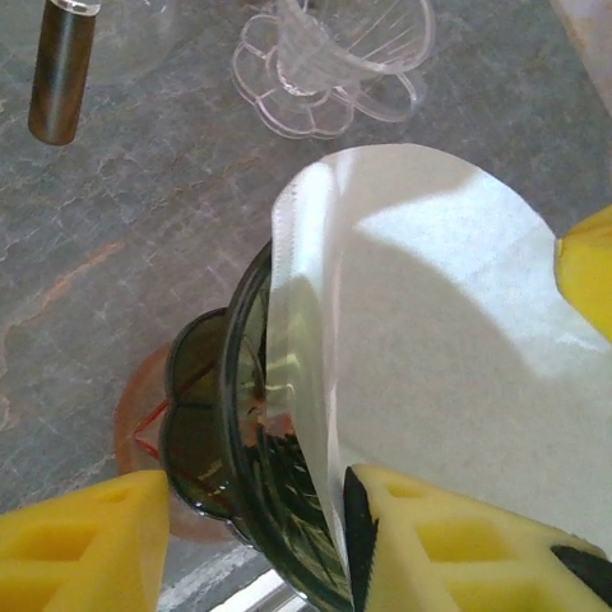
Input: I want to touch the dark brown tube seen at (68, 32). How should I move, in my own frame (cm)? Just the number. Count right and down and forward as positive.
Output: -7.9, -8.5, 16.4
